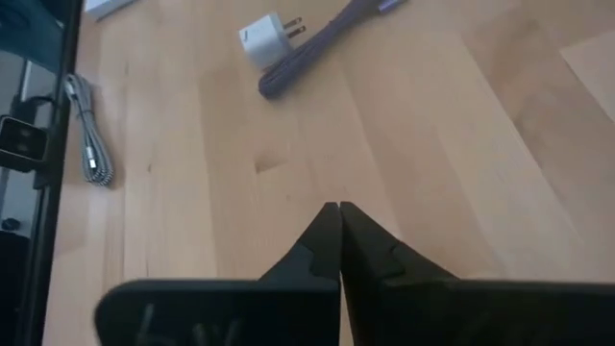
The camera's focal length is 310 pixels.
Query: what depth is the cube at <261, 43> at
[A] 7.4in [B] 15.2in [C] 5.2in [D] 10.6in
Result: D
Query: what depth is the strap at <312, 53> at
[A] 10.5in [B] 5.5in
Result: A
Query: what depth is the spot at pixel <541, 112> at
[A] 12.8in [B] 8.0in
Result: B
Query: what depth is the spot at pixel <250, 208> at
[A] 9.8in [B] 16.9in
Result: A
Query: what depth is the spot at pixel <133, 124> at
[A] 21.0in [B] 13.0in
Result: B
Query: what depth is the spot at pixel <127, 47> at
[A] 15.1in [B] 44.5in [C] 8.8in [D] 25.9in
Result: A
